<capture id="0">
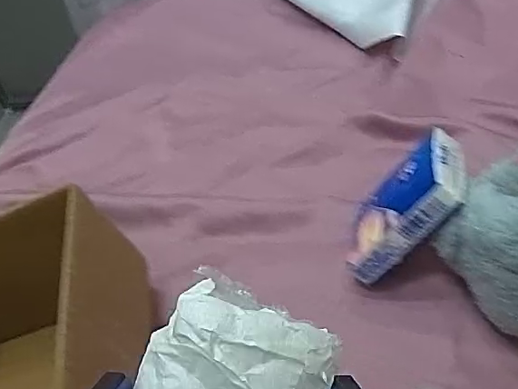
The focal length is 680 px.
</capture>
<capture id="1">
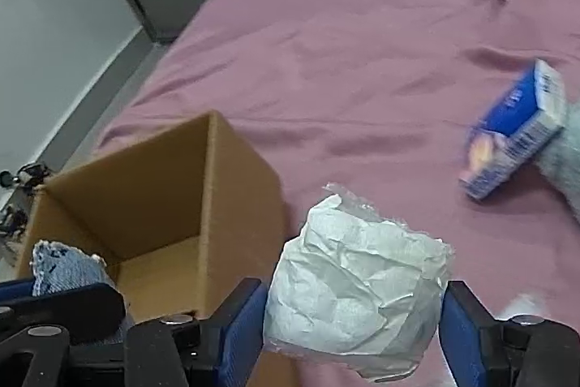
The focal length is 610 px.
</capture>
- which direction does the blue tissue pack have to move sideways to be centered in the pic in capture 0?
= left
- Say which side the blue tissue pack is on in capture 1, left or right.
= right
